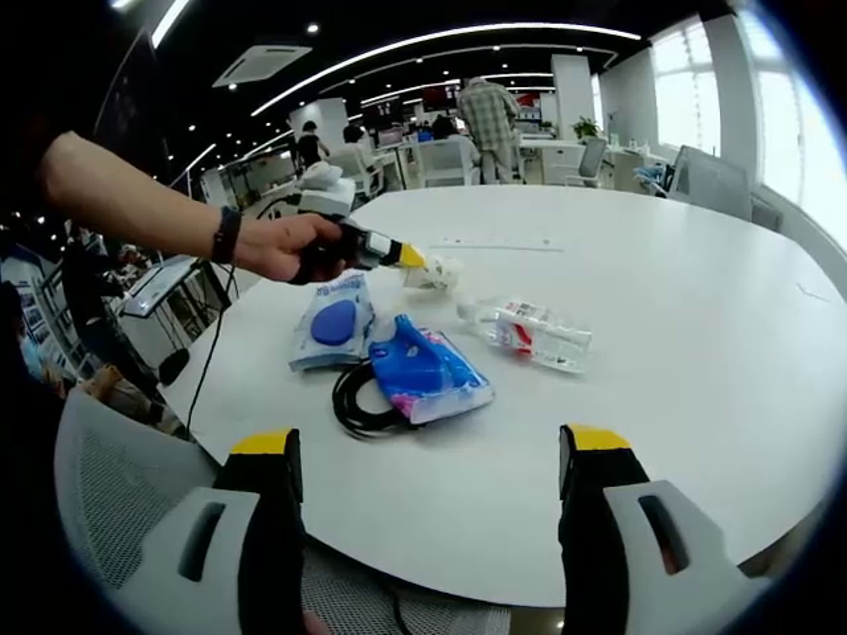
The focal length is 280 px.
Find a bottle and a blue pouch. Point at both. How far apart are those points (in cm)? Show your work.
Bottle: pixel (516, 324), depth ≈ 29.7 cm
Blue pouch: pixel (421, 371), depth ≈ 27.5 cm
Offset in the image plane ≈ 11.3 cm
Depth offset = 29.7 − 27.5 = 2.2 cm
Straight-line distance = √(offset in the image plane² + depth offset²) = √(11.3² + 2.2²) = 11.5 cm
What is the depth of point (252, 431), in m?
0.278
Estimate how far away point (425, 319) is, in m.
0.404
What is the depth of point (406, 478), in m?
0.221
